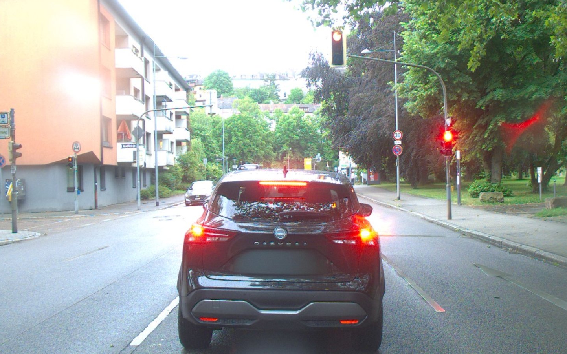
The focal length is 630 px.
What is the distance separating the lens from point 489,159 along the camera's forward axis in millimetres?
34567

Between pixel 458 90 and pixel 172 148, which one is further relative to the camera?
pixel 172 148

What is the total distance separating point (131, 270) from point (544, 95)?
2518 centimetres

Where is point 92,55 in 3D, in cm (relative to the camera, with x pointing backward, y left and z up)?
(-3403, 1008, 611)

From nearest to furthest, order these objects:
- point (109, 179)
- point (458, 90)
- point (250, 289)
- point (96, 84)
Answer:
point (250, 289)
point (458, 90)
point (96, 84)
point (109, 179)

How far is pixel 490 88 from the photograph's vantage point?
32.7m

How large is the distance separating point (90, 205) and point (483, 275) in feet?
93.6

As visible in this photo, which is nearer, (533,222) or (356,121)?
(533,222)

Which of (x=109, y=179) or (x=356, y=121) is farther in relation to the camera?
(x=356, y=121)

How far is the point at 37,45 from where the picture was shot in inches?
1329

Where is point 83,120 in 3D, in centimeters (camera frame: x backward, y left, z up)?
(-3385, 1051, 284)

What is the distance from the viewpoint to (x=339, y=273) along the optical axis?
517 centimetres

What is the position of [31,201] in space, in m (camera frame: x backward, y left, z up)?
(-34.00, 13.23, -1.21)

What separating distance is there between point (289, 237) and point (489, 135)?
30.7 m

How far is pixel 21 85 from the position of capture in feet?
111

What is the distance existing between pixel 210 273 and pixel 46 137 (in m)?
31.1

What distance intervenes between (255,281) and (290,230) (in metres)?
0.48

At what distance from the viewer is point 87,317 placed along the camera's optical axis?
7.25 m

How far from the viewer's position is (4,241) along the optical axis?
1752 cm

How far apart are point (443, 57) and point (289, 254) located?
28530mm

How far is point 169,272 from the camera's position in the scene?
1056 cm

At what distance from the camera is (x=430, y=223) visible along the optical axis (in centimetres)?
2176

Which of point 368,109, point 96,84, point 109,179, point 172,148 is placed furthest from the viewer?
point 172,148
